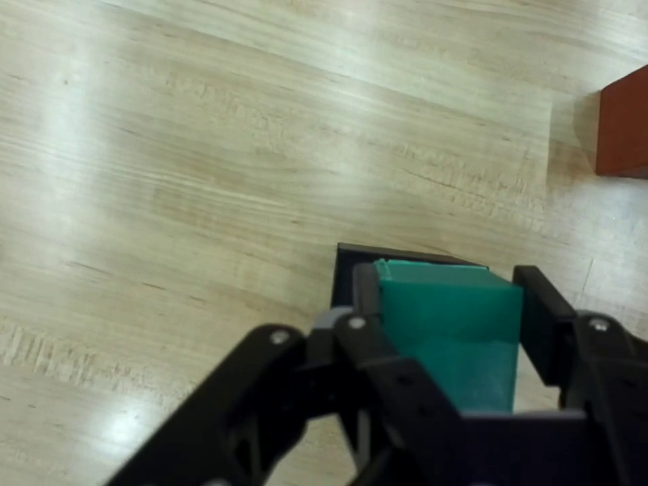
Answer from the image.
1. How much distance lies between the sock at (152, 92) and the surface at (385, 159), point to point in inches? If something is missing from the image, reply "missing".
missing
2. How far from the camera would you say the green block is in inches? If something is missing from the image, reply "missing".
~6.0 inches
